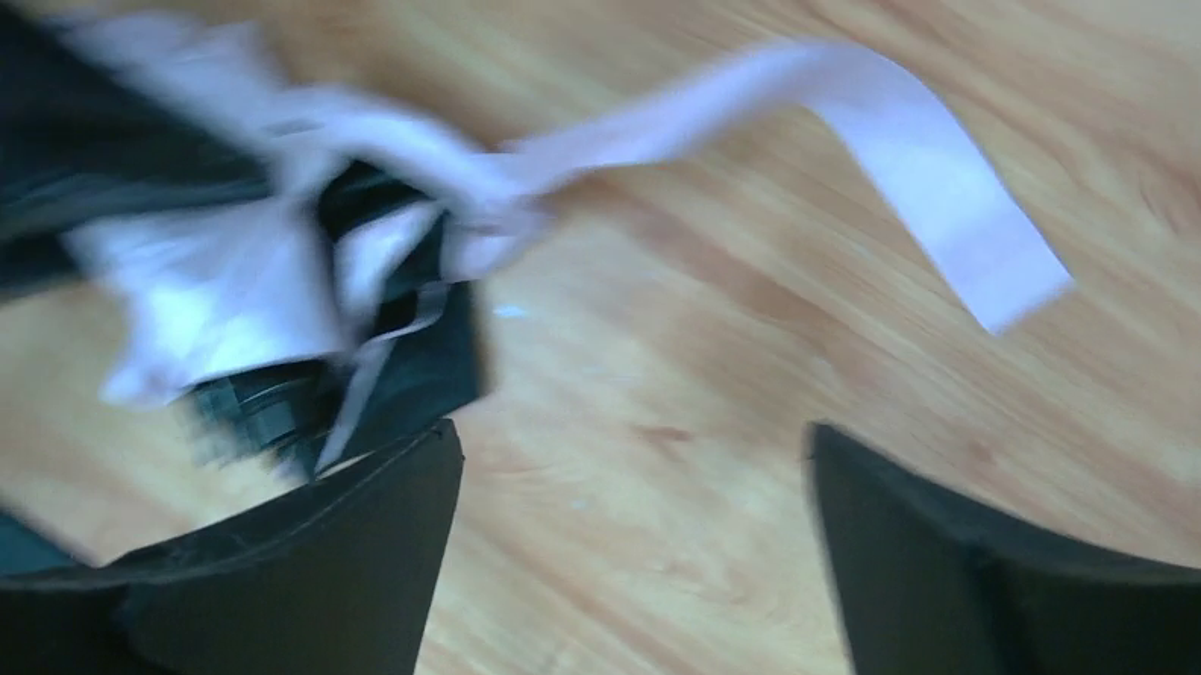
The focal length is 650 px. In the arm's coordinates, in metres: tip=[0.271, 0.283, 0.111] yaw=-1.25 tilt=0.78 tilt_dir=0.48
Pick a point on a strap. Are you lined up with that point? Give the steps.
Strap: pixel (910, 137)
Going straight down, the gripper lands at: (662, 380)
Error right in the image ≈ 0.083 m
Error up in the image ≈ 0.083 m
Image right, in the arm's axes = (cos(yaw), sin(yaw)) = (cos(-1.25), sin(-1.25)) = (0.315, -0.949)
Image up, in the arm's axes = (-sin(yaw), cos(yaw)) = (0.949, 0.315)
Move = error right × image right + error up × image up = 0.083 × (0.315, -0.949) + 0.083 × (0.949, 0.315) = (0.105, -0.053) m
Goal = tip + move = (0.271, 0.283) + (0.105, -0.053) = (0.376, 0.230) m
Length of the move = √(0.105² + (-0.053)²) = 0.118 m
Lined up (within 0.02 m)? 0.118 ≥ 0.02, so no
